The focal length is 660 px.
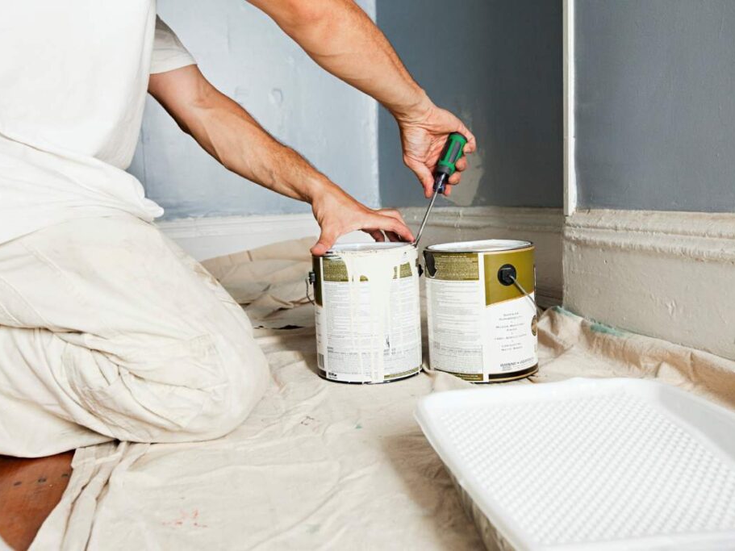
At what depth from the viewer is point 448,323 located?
3.42 feet

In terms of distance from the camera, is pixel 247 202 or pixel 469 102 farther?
pixel 247 202

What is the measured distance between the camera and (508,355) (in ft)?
3.36

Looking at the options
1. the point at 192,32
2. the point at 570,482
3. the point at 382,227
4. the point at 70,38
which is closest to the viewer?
the point at 570,482

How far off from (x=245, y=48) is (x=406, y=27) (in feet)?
1.72

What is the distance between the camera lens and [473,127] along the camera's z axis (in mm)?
1736

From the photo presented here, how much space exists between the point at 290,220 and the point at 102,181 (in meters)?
1.34

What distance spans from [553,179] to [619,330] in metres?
0.45

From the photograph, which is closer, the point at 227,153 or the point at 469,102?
the point at 227,153

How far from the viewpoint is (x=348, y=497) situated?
0.71m

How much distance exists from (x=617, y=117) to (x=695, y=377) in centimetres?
46

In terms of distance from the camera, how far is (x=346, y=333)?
1.04 metres

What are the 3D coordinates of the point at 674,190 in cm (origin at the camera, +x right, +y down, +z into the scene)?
(48, -13, 104)

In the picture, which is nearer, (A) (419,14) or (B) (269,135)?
(B) (269,135)

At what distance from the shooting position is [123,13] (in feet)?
2.95

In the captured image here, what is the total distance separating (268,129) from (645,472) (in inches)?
72.3

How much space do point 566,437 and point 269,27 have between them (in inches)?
72.9

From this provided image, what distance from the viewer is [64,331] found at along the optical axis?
0.84 meters

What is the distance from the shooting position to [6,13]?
0.83 meters

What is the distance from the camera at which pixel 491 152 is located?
167cm

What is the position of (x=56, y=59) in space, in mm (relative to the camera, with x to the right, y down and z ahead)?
(-409, -284, 876)

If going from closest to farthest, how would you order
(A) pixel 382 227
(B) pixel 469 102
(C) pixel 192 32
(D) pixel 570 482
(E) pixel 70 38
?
1. (D) pixel 570 482
2. (E) pixel 70 38
3. (A) pixel 382 227
4. (B) pixel 469 102
5. (C) pixel 192 32

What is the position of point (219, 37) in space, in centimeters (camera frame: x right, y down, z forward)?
(-47, -75, 211)
